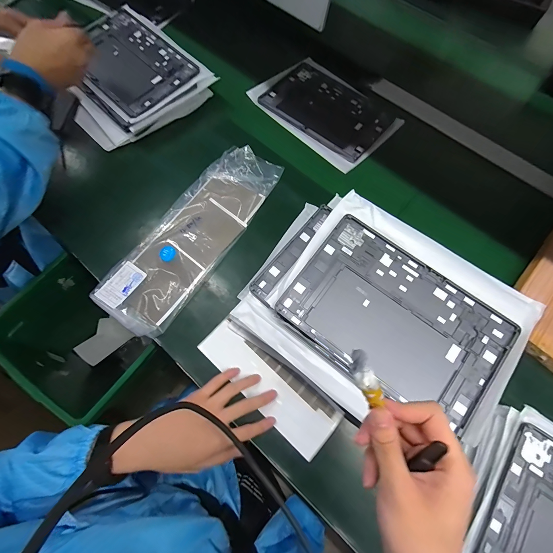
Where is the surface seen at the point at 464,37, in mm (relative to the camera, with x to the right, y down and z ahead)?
(575, -732, 885)

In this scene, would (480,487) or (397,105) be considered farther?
(397,105)

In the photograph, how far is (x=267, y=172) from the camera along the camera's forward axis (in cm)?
51.7

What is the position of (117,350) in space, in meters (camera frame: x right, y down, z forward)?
(-0.490, 0.226, 0.865)

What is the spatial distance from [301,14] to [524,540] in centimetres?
89.4

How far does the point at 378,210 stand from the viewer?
399 mm

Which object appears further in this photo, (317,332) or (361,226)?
(361,226)

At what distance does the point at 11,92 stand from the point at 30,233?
0.857ft

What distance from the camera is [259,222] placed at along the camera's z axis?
521 mm

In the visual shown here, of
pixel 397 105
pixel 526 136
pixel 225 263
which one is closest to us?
pixel 225 263

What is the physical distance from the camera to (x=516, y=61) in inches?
33.39

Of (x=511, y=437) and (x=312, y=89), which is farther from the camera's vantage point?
(x=312, y=89)

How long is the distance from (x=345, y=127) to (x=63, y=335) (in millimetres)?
844

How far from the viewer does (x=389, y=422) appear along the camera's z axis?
0.217 metres

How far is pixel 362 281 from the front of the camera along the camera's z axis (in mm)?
376

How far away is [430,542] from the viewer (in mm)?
189

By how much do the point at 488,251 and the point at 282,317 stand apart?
41.3 centimetres

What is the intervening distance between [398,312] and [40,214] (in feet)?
1.905

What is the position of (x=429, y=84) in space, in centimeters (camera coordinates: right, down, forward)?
(52.8, -66.4, 99.5)

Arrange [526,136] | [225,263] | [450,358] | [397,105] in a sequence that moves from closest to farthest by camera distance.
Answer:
1. [450,358]
2. [225,263]
3. [397,105]
4. [526,136]

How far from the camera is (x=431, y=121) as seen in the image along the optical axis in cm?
63.5

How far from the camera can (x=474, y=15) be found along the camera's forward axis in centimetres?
84.3

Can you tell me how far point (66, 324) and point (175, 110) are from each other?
58.1 centimetres
